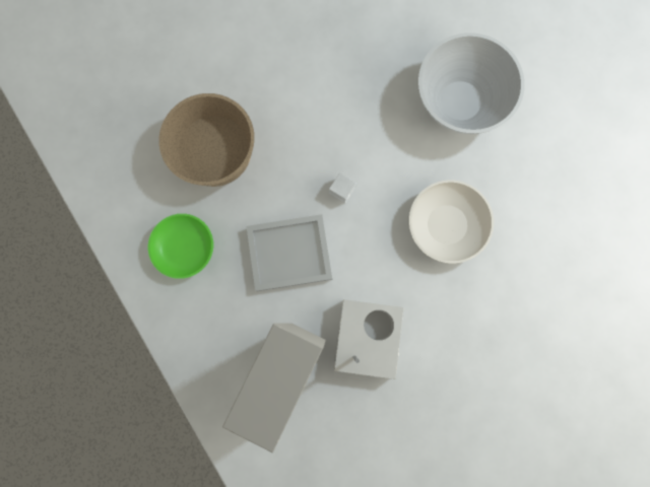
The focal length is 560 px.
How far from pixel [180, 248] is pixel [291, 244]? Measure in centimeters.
14.7

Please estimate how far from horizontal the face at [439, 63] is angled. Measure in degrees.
60

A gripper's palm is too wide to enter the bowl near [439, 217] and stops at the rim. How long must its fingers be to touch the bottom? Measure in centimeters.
2.5

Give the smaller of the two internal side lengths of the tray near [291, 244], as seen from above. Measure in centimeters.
7.1

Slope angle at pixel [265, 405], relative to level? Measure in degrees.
0

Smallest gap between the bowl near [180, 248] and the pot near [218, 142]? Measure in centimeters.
4.0

